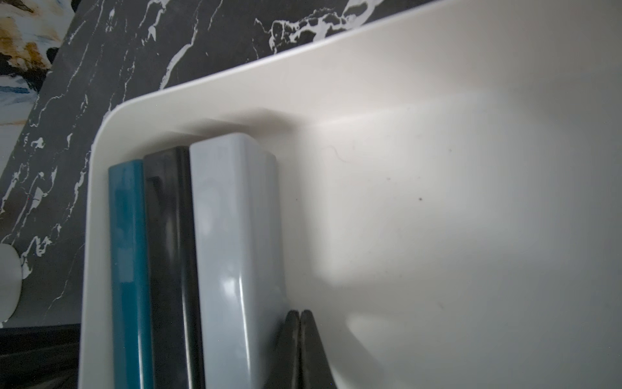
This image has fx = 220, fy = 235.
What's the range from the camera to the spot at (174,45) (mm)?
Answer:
Roughly 152 mm
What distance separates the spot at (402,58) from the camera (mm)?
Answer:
Roughly 74 mm
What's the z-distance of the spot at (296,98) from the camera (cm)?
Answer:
Roughly 9.2 cm
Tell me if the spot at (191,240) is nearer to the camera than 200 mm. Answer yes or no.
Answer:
Yes
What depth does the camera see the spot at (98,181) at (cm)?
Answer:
Roughly 10.4 cm
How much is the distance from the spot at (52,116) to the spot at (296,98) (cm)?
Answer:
Roughly 25.3 cm
